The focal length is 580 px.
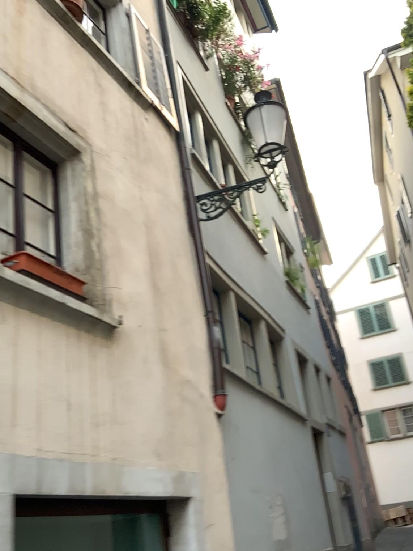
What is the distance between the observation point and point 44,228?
13.2 ft

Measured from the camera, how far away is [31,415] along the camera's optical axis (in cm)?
298

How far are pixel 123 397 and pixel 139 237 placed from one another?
148 centimetres

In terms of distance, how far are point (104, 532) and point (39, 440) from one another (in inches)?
61.8

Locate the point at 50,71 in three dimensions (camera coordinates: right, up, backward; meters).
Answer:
(-1.15, 1.50, -4.32)

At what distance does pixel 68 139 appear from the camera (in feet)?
13.9

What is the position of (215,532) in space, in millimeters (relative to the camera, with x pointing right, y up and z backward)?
(67, -1910, -4258)

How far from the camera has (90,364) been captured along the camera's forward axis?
3.58 metres

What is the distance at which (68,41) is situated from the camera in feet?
15.7

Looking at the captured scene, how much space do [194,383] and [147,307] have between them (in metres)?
0.81

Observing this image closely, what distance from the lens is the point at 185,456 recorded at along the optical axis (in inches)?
170

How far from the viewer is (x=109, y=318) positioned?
151 inches

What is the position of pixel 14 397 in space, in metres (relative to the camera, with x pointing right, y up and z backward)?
(-0.97, -0.62, -2.91)

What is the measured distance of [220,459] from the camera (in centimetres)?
481

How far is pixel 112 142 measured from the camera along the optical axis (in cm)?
497
